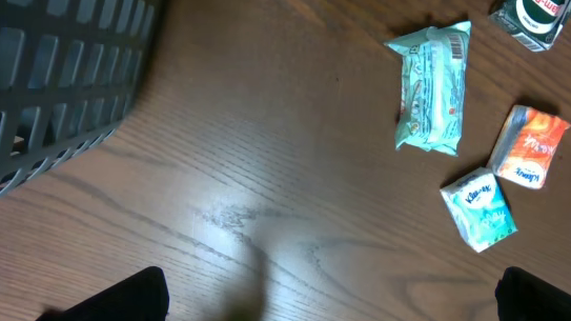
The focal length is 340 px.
### In a straight line, how far is the teal packet @ [430, 48] from the fingertips, in cm?
26.3

### Estimate how far the grey basket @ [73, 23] sits to the left or right of the gripper tips. (Unit: cm) Use signs: + is left.
+12.8

### Still short of the grey basket after the jaws advance 7.2 cm straight ahead? Yes or no?
Yes

